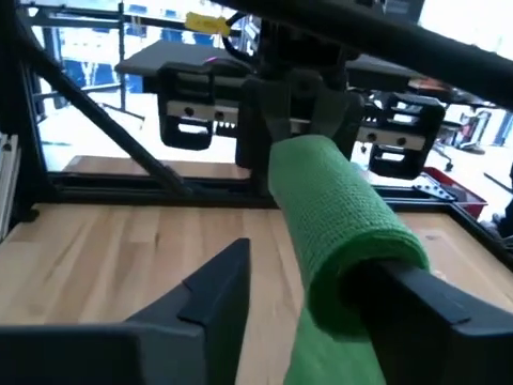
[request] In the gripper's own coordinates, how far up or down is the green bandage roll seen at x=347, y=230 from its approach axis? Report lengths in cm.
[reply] 1.6cm up
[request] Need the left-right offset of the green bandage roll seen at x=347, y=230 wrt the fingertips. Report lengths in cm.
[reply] 0.8cm to the right
